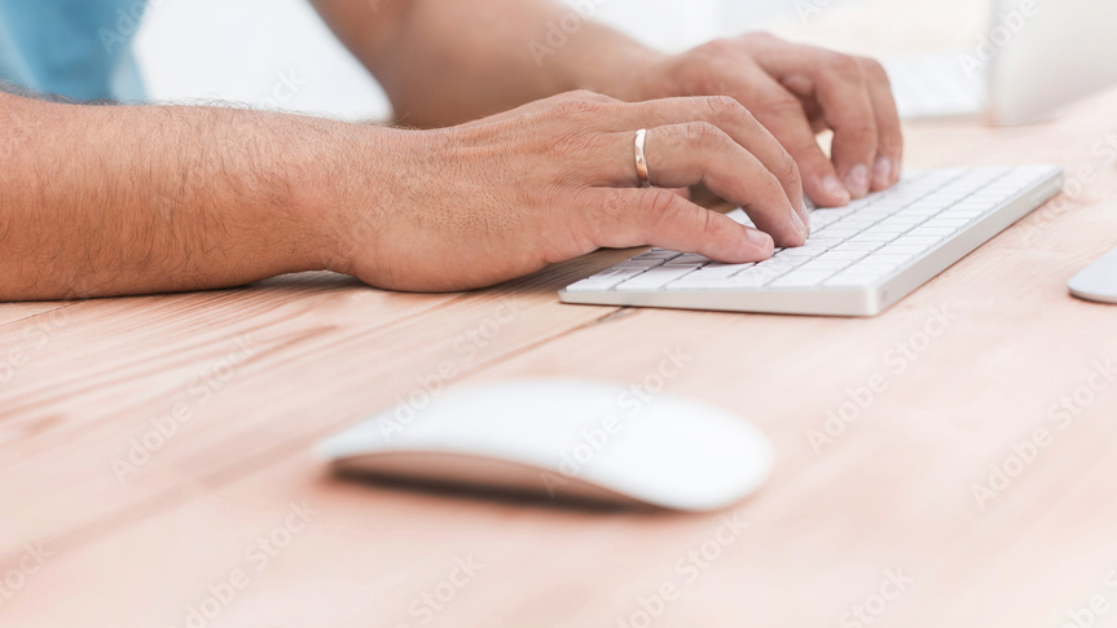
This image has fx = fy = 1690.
1. Before I go further, how long is the white computer mouse at pixel (562, 446)? I need it in cm.
12.4
2. Depth reading at the white computer keyboard at pixel (843, 247)? I need it in cm.
64.8
